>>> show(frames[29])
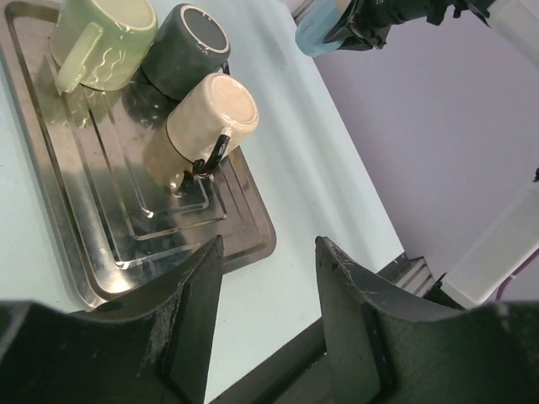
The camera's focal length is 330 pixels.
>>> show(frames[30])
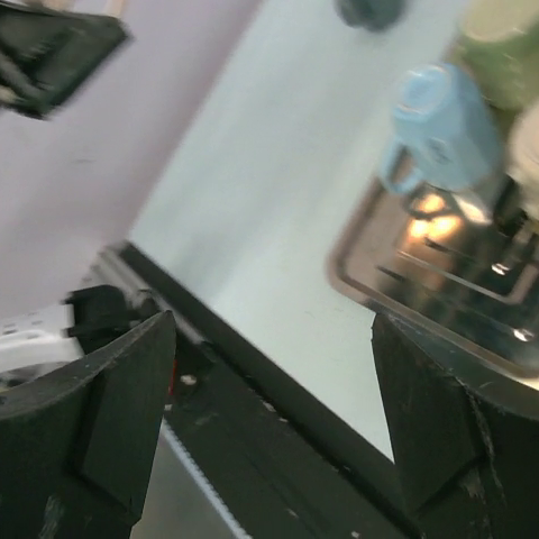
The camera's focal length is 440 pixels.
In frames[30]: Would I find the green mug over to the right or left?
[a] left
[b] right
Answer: [b]
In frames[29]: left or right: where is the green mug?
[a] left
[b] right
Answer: [a]
